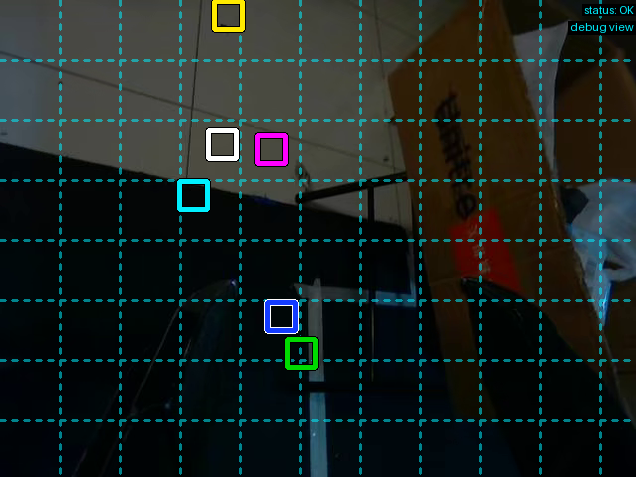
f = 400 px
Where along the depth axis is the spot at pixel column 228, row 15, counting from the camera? Around 99.0 centimetres.
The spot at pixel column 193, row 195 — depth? Around 82.2 centimetres.
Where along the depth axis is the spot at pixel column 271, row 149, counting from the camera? Around 94.9 centimetres.
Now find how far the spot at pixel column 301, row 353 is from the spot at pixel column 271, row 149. Around 47.0 centimetres.
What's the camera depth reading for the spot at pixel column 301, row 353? Around 82.5 centimetres.
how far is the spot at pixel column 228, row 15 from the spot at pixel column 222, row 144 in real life Around 36.2 centimetres.
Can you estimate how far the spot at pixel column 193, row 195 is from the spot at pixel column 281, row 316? Around 31.0 centimetres.
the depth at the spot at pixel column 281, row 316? Around 83.0 centimetres.
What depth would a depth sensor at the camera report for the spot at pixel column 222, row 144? Around 88.9 centimetres.
